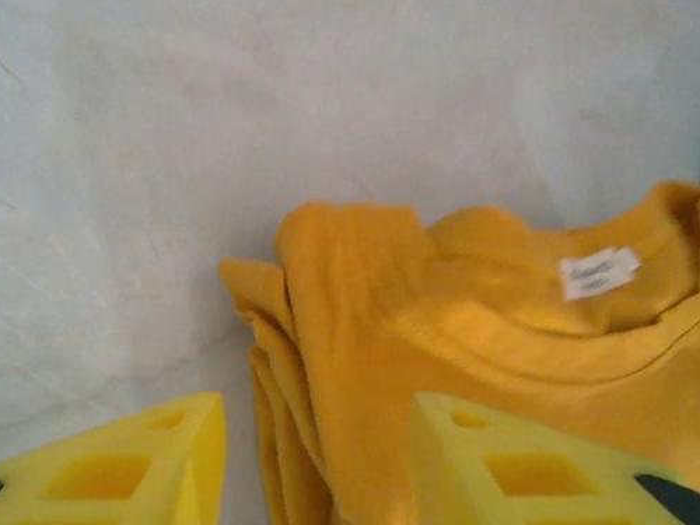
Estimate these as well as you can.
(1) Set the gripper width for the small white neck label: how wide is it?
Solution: 1.6 cm
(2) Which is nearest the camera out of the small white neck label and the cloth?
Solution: the cloth
